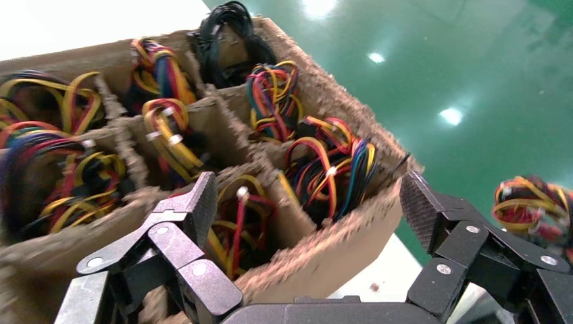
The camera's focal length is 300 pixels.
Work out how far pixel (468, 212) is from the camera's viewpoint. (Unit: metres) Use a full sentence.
Pixel (468, 212) lies at roughly 0.111 m from the camera.
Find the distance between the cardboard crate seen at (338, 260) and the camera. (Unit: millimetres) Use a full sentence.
Along the camera's viewing axis, the cardboard crate seen at (338, 260) is 225 mm out.
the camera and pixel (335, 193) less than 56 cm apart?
yes
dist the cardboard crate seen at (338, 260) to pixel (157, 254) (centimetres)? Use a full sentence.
A string stretched from the cardboard crate seen at (338, 260) to pixel (157, 254) would measure 15.9 cm.
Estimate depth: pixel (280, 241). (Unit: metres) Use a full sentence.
Looking through the camera, pixel (280, 241) is about 0.255 m away.
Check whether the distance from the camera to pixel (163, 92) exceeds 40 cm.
no
